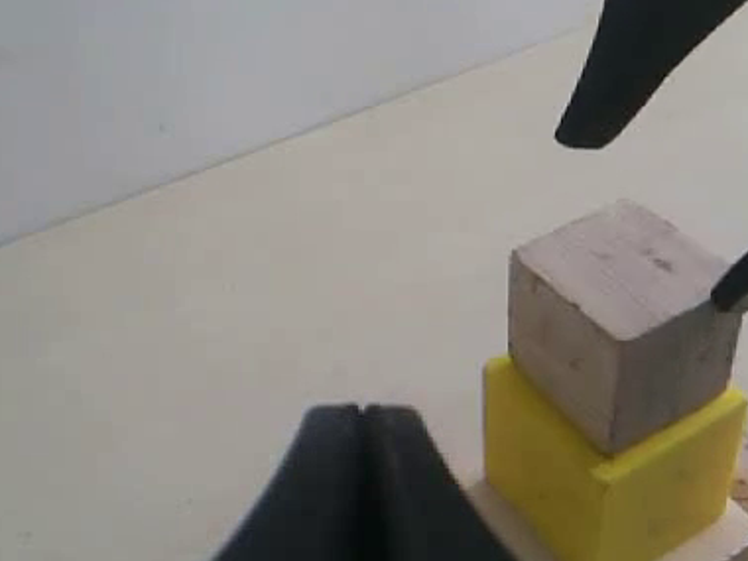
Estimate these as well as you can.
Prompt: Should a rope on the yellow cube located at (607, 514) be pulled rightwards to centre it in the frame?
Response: No

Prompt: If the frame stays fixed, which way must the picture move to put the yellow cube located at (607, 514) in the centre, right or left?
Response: Left

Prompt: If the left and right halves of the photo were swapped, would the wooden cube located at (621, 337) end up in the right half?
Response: No

